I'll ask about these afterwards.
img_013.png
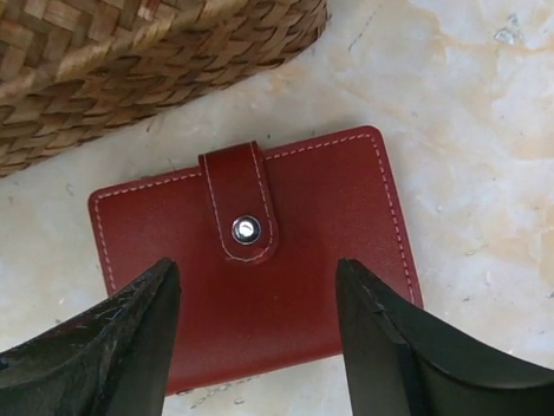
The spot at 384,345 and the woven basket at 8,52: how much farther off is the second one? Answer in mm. 92
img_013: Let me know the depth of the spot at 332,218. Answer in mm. 174
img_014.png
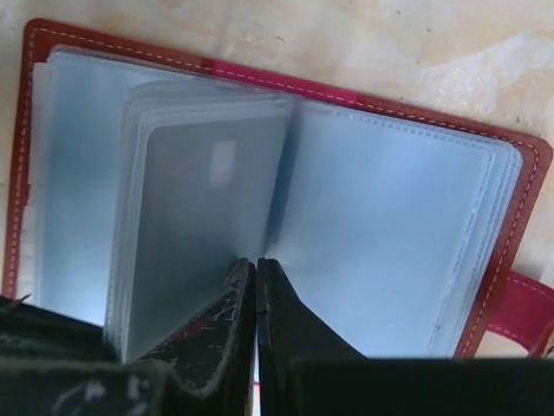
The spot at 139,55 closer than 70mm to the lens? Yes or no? No.
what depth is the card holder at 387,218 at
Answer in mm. 150
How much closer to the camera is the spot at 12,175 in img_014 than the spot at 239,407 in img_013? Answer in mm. 28
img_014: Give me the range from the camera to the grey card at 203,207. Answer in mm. 129
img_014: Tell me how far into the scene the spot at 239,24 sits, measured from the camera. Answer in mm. 147
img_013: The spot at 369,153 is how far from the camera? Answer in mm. 174
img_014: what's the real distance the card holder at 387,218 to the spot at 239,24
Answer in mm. 71
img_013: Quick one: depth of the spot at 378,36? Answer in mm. 190
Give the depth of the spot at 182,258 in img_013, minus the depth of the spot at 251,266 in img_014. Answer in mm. 39
